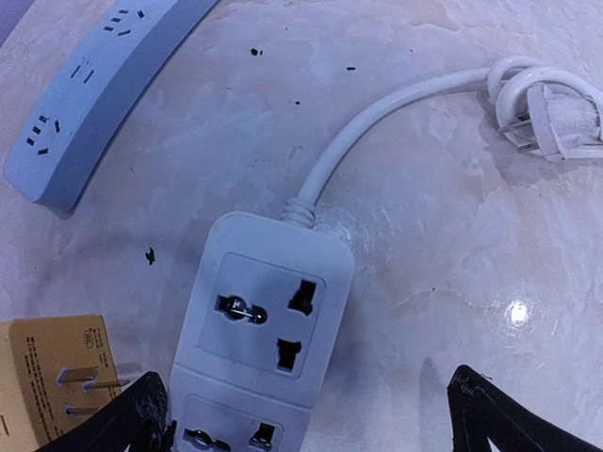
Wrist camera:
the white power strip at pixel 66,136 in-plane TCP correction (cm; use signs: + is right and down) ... -10.8, -7.1
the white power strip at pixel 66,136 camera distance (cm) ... 12.1
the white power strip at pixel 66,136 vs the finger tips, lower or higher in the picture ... higher
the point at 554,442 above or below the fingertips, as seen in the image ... below
